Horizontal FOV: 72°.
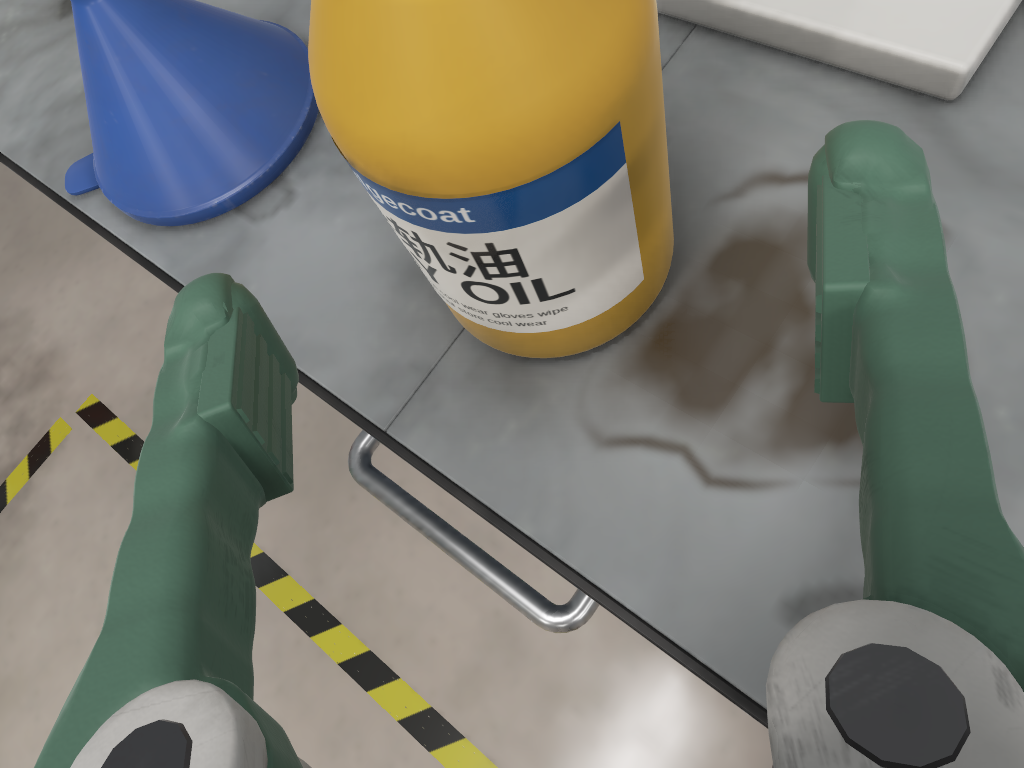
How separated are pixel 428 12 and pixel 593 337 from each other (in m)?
0.117

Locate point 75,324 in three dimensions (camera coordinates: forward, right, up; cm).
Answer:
(150.0, -92.8, 12.7)

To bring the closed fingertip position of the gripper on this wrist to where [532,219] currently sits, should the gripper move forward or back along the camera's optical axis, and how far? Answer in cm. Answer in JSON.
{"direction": "forward", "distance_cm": 3.1}

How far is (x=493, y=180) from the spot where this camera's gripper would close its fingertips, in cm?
2.9

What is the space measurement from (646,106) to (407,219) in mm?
63

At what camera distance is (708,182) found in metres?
0.252

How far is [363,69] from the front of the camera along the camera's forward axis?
143mm

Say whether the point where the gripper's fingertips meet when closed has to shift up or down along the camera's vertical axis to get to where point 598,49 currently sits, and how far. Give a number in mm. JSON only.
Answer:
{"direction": "up", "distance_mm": 45}

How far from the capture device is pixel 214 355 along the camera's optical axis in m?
0.119

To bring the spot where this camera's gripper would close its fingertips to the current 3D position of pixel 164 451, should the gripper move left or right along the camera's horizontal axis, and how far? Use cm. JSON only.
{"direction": "left", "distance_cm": 5.3}

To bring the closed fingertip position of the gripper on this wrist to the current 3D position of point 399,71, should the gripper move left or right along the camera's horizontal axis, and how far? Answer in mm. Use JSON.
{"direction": "left", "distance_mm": 24}

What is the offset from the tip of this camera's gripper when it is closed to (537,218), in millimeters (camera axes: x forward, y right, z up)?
(31, 4, 17)

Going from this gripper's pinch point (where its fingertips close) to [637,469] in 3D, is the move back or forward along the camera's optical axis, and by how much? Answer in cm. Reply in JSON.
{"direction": "forward", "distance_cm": 8.5}

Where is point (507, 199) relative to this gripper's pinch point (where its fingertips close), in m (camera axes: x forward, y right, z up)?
(0.023, -0.003, 0.019)

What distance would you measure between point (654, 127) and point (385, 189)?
0.067 metres

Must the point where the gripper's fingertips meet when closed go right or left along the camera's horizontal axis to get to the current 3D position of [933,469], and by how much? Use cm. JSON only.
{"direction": "right", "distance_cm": 3.9}

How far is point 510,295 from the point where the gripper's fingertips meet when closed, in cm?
6.2

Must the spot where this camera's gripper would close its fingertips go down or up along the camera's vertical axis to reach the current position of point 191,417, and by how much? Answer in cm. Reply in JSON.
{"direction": "down", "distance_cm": 2.7}

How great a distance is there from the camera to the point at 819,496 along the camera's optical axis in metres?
0.203

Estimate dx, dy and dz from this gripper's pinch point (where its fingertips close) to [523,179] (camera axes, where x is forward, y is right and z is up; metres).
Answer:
(0.019, 0.000, 0.022)
